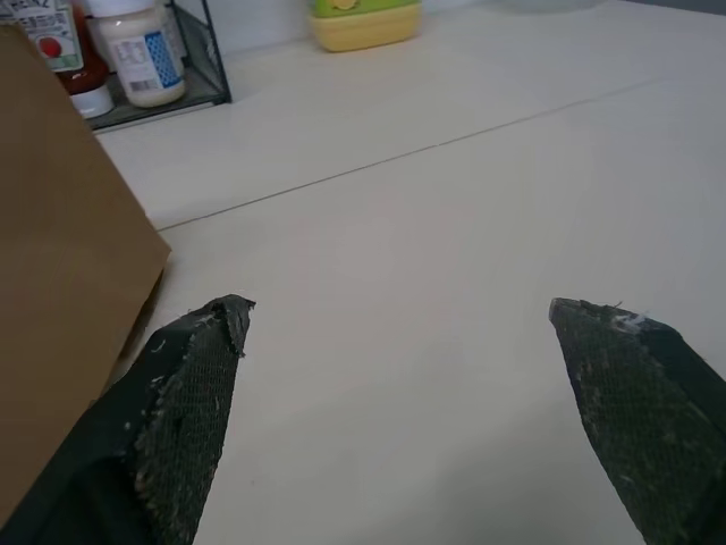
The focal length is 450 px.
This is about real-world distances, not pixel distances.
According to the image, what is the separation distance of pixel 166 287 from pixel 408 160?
0.19m

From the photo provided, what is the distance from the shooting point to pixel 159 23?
42.6 cm

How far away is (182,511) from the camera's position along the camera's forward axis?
0.219ft

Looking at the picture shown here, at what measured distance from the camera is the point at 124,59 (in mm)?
423

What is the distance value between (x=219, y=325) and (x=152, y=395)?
26mm

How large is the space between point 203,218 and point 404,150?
0.507 feet

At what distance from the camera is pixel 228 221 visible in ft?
0.93

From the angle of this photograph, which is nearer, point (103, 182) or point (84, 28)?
point (103, 182)

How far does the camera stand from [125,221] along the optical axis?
218 millimetres

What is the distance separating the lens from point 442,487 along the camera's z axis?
0.14 meters

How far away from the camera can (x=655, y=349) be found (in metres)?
0.07

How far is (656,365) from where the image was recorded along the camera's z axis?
0.07m

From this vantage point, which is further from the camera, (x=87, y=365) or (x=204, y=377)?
(x=87, y=365)

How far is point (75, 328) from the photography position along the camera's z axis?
6.88 inches

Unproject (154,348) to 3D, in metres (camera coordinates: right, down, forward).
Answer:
(-0.034, 0.012, 0.073)

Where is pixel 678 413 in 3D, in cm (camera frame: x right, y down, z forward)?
(4.5, 2.0, 6.3)

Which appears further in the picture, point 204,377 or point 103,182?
point 103,182

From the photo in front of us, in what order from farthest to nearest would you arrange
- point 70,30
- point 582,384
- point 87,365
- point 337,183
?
point 70,30
point 337,183
point 87,365
point 582,384

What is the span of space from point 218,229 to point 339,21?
0.38m

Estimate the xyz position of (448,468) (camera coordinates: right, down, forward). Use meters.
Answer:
(0.027, 0.062, 0.143)

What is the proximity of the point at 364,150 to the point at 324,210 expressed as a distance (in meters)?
0.09

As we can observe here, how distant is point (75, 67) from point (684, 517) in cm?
53.4

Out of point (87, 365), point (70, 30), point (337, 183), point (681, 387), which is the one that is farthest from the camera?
point (70, 30)
